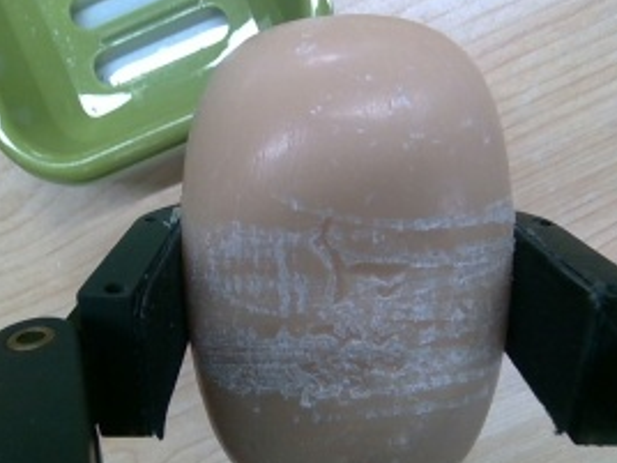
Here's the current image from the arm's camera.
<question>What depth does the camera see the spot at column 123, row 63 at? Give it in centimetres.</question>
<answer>15.2 cm.</answer>
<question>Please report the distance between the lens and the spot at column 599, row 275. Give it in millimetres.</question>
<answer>73 mm.</answer>
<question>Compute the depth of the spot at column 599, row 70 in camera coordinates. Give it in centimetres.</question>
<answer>16.4 cm.</answer>
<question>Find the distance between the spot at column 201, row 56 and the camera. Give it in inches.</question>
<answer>6.0 in.</answer>
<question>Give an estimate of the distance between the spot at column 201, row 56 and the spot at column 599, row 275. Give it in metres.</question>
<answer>0.126 m.</answer>
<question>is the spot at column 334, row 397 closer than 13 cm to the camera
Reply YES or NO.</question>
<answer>YES.</answer>
